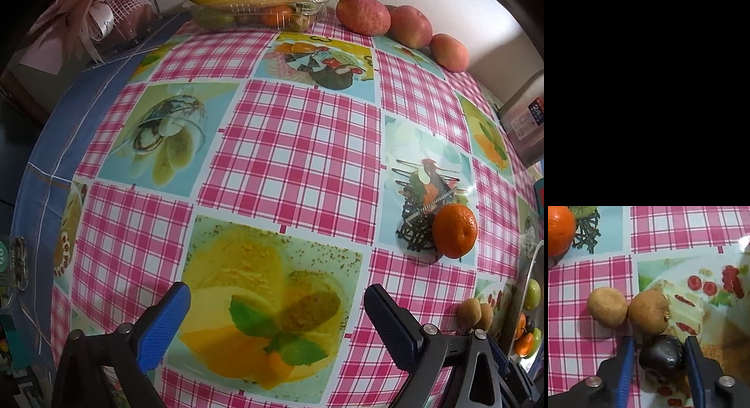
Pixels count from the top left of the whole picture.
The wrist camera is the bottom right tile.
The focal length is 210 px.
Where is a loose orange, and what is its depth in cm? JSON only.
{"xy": [551, 229], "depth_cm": 12.1}
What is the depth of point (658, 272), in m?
0.138
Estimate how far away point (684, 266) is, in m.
0.138
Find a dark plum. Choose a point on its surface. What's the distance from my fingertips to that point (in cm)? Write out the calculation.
Where the fingertips would meet: pixel (658, 346), depth ≈ 12.9 cm
Dark plum: pixel (662, 355), depth ≈ 10.8 cm
Forward = object depth - fingertip depth = 10.8 - 12.9 = -2.1 cm
Right of the fingertips ≈ 0.2 cm
Down from the fingertips ≈ 0.0 cm
Straight-line distance = √(forward² + right² + down²) = √((-2.1)² + 0.2² + 0.0²) = 2.1 cm
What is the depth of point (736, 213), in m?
0.143
